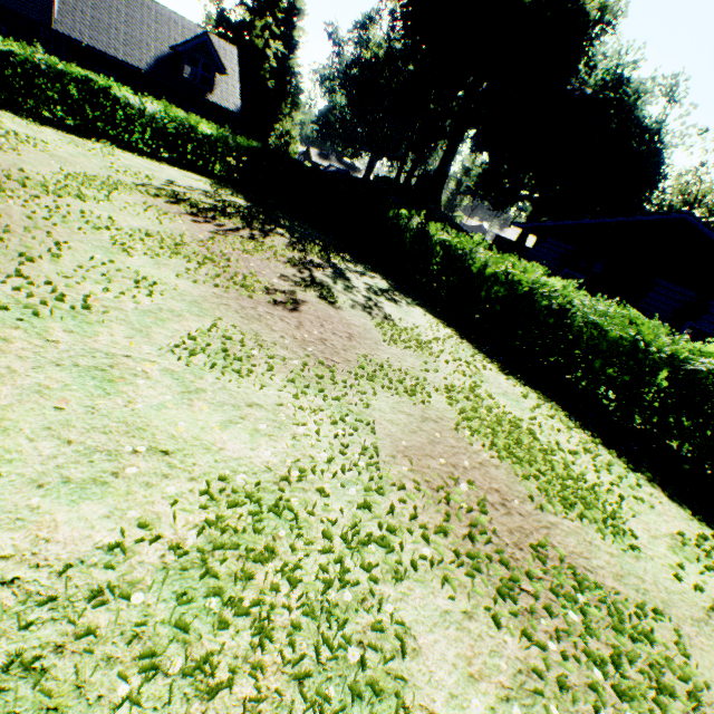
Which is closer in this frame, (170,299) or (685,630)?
(685,630)

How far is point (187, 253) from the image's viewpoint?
773cm

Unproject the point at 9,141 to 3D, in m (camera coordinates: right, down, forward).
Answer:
(-10.30, -6.40, 10.59)

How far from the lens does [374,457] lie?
4211 millimetres

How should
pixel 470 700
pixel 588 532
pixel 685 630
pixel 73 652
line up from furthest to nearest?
1. pixel 588 532
2. pixel 685 630
3. pixel 470 700
4. pixel 73 652

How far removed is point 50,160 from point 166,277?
8339 millimetres

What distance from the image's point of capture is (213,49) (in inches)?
928

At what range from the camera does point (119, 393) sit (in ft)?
12.4

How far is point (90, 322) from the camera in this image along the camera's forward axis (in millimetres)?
4555

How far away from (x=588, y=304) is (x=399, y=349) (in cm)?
523

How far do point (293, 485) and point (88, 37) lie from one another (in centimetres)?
3078

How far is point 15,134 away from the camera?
36.5 feet

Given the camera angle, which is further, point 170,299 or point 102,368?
point 170,299

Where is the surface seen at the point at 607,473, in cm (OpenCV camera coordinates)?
(420, 195, 598)

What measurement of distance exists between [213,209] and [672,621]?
46.6 feet

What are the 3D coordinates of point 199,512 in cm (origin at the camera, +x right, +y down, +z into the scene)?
(-130, 128, 294)

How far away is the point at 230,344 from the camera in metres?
5.43

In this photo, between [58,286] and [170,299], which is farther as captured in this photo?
[170,299]

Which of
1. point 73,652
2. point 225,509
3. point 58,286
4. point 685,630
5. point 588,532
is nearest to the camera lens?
point 73,652

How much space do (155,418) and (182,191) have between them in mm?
12517

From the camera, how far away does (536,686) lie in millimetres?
2596

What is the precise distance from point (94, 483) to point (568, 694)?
3.94 m

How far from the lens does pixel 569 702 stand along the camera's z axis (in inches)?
102
